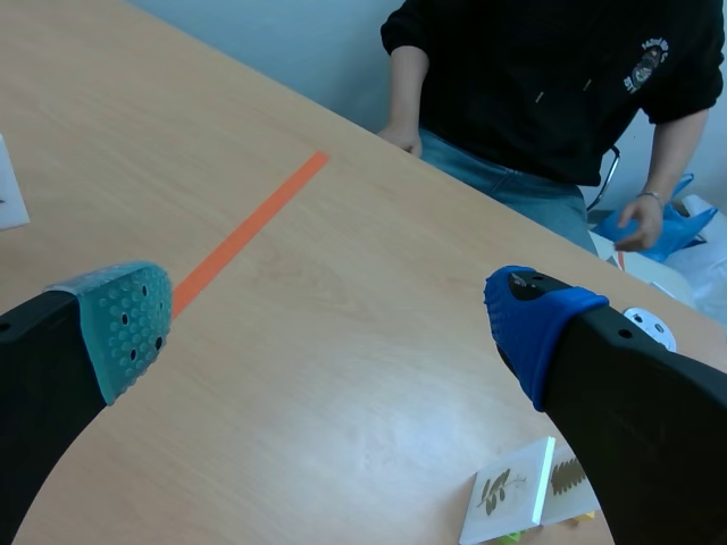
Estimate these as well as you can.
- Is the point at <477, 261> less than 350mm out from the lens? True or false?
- false
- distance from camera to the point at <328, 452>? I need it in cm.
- 35.4cm
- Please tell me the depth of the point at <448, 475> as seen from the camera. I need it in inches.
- 14.6in
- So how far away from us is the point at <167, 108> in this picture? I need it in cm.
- 54.0cm
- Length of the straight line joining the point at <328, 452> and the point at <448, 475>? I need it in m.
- 0.103m
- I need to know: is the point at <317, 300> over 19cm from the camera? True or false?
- true
